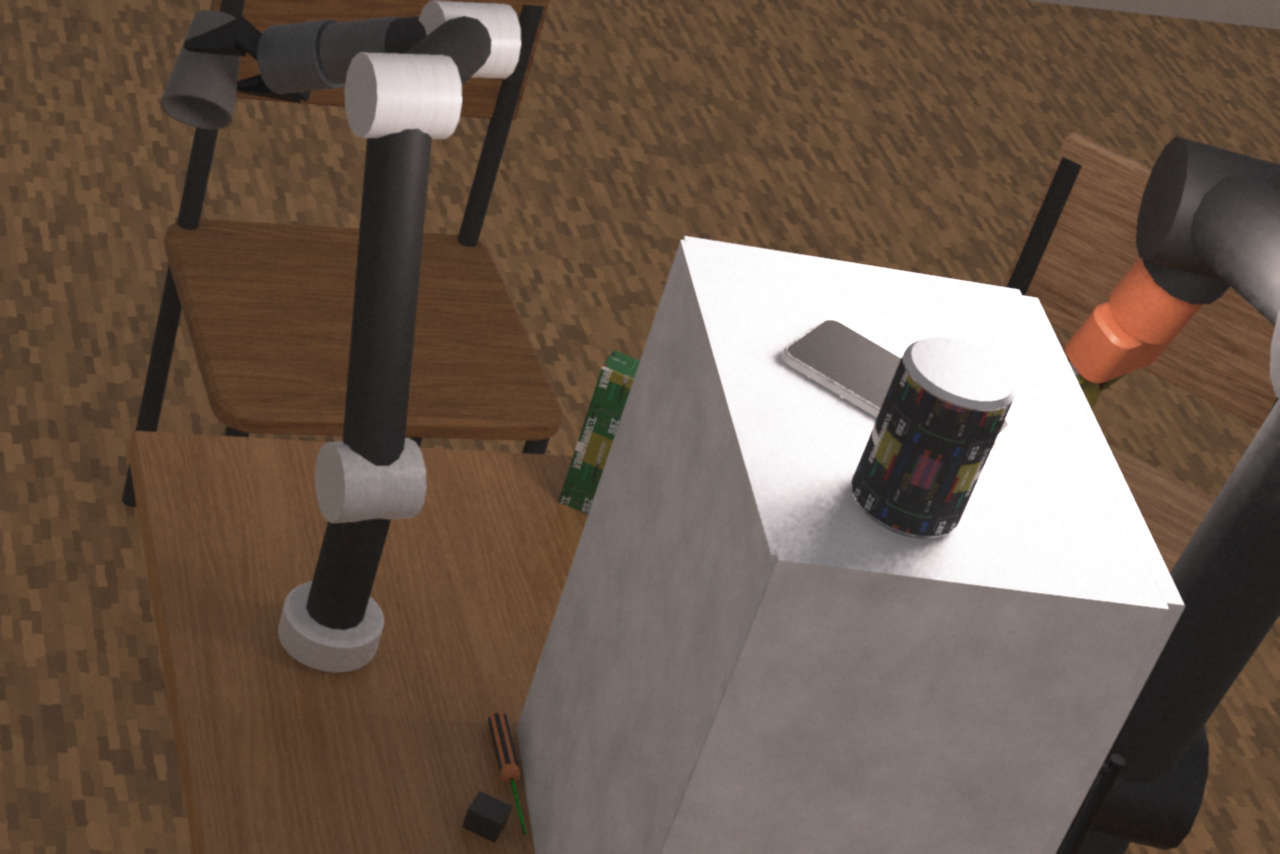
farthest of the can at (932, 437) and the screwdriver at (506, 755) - the screwdriver
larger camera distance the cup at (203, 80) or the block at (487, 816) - the cup
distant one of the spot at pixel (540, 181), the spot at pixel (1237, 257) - the spot at pixel (540, 181)
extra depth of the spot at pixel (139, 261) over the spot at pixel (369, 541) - 1.9 m
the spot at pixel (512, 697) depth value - 2.1 m
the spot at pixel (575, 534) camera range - 2.3 m
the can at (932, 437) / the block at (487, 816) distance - 0.6 m
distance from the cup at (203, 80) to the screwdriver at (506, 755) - 0.7 m
